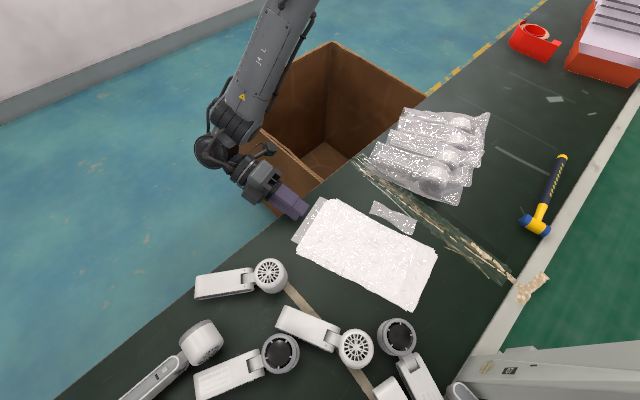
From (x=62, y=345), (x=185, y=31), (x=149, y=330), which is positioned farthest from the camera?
(x=185, y=31)

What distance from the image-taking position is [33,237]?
4.505 ft

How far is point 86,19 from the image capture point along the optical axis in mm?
1719

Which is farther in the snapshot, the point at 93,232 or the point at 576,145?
the point at 93,232

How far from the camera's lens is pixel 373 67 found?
3.778 ft

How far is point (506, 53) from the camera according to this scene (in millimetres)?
1014

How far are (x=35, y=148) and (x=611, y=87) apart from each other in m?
2.710

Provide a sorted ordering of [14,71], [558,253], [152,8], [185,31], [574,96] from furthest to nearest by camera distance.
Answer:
[185,31] → [152,8] → [14,71] → [574,96] → [558,253]

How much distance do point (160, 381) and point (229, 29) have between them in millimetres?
2630

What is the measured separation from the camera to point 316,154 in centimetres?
170.1

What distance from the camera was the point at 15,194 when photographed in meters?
1.491

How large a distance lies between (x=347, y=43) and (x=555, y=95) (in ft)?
5.897

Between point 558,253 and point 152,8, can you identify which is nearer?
point 558,253

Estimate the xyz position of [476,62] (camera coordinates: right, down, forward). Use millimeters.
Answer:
(539, -473, 978)

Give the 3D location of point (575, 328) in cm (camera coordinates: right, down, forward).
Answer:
(49.0, 24.6, 54.5)

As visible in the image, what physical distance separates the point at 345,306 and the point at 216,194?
1187 mm

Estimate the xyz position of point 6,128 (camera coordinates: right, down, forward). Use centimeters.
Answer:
(-190.0, -43.3, 172.2)

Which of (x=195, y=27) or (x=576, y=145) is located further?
(x=195, y=27)

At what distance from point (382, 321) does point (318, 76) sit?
1.121 meters

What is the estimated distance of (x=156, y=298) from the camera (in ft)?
4.101

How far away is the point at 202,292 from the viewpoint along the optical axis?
1.723ft

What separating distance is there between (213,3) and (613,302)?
274.7 centimetres

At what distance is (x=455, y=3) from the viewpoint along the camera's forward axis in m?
2.760
